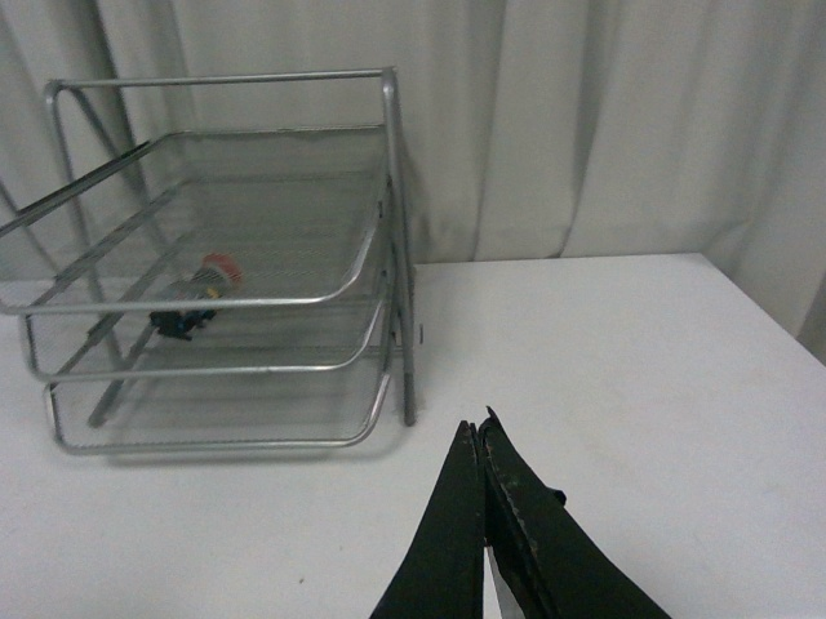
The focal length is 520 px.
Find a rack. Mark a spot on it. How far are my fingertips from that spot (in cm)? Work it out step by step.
Where the fingertips would meet: pixel (453, 431), depth ≈ 10.0 cm
Rack: pixel (216, 302), depth ≈ 30.8 cm
Ahead = object depth - fingertip depth = 30.8 - 10.0 = 20.8 cm
Right of the fingertips ≈ -12.7 cm
Down from the fingertips ≈ -3.1 cm
Total distance = √(ahead² + right² + down²) = √(20.8² + (-12.7)² + (-3.1)²) = 24.6 cm
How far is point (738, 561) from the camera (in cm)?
33.1
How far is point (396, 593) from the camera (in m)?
0.060
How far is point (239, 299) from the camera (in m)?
0.310
